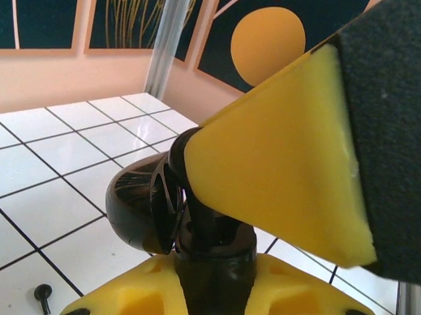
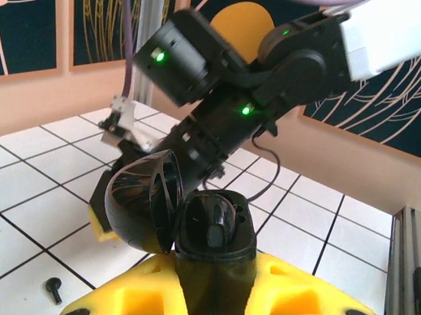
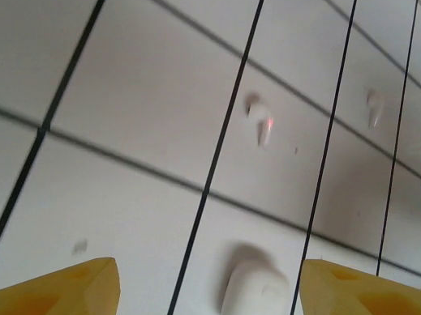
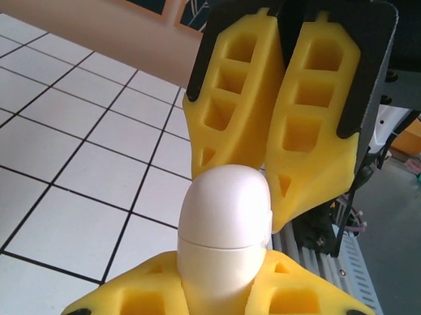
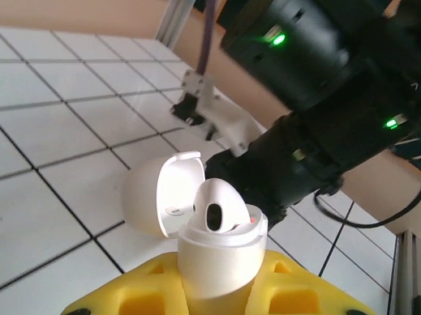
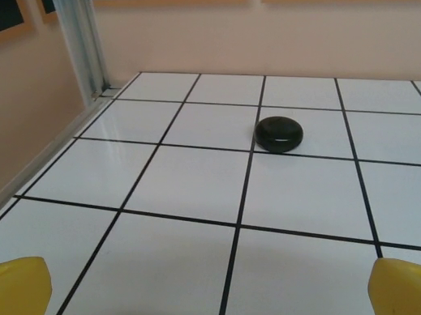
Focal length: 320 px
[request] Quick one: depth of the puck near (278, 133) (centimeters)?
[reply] roughly 32.3 centimetres
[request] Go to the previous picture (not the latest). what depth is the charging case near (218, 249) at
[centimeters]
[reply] roughly 7.0 centimetres
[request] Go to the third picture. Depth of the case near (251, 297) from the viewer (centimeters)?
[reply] roughly 20.2 centimetres
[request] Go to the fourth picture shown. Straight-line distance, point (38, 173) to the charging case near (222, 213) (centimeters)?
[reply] roughly 37.7 centimetres
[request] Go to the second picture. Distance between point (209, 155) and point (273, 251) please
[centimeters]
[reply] roughly 26.7 centimetres
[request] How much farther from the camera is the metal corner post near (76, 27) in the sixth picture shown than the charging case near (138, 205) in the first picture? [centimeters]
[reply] 40.0 centimetres
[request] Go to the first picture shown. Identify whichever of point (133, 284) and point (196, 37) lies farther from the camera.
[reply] point (196, 37)
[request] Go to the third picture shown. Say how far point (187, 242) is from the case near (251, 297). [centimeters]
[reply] roughly 5.5 centimetres
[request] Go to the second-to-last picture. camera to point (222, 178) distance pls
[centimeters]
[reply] roughly 22.3 centimetres
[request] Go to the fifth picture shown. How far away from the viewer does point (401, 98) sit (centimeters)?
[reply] roughly 18.1 centimetres
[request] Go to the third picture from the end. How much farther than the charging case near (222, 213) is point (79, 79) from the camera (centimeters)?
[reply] roughly 50.6 centimetres
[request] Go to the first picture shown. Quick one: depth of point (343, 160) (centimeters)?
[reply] roughly 4.5 centimetres
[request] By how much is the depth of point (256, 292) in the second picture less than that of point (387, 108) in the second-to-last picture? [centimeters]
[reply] 11.3 centimetres
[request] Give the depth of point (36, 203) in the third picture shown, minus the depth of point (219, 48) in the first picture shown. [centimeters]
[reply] -63.2 centimetres
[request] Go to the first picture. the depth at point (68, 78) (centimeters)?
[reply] roughly 65.8 centimetres
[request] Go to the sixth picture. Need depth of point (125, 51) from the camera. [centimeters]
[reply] roughly 51.1 centimetres
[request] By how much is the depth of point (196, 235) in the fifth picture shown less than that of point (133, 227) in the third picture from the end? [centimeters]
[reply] 30.7 centimetres
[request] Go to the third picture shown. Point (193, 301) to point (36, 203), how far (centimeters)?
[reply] roughly 10.8 centimetres
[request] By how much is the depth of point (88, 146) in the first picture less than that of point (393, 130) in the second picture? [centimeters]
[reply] 10.2 centimetres
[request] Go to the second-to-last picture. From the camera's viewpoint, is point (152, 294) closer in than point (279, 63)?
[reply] yes
